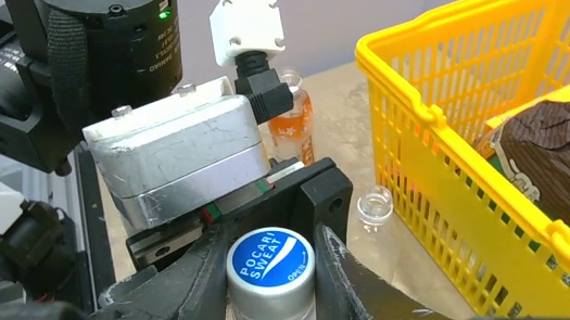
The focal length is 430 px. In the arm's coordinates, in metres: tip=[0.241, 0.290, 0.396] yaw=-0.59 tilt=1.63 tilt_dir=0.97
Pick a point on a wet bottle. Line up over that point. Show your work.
Wet bottle: pixel (275, 296)
Where the gripper would land: (271, 234)
Offset right in the image ≈ 0.003 m
Offset up in the image ≈ -0.032 m
Image right, in the arm's axes = (cos(yaw), sin(yaw)) = (cos(-0.59), sin(-0.59)) = (0.831, -0.556)
Image up, in the arm's axes = (-sin(yaw), cos(yaw)) = (0.556, 0.831)
Move = offset right × image right + offset up × image up = 0.003 × (0.831, -0.556) + (-0.032) × (0.556, 0.831) = (-0.015, -0.028) m
Target = tip + move = (0.241, 0.290) + (-0.015, -0.028) = (0.226, 0.262) m
Length of the move = √((-0.015)² + (-0.028)²) = 0.032 m
Lined up before the move (within 0.02 m)? 0.032 ≥ 0.02, so no
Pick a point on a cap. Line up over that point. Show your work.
Cap: pixel (270, 266)
Where the gripper would land: (271, 234)
Offset right in the image ≈ 0.001 m
Offset up in the image ≈ -0.022 m
Image right, in the arm's axes = (cos(yaw), sin(yaw)) = (cos(-0.59), sin(-0.59)) = (0.831, -0.556)
Image up, in the arm's axes = (-sin(yaw), cos(yaw)) = (0.556, 0.831)
Move = offset right × image right + offset up × image up = 0.001 × (0.831, -0.556) + (-0.022) × (0.556, 0.831) = (-0.011, -0.019) m
Target = tip + move = (0.241, 0.290) + (-0.011, -0.019) = (0.230, 0.271) m
Length of the move = √((-0.011)² + (-0.019)²) = 0.022 m
Lined up before the move (within 0.02 m)? 0.022 ≥ 0.02, so no
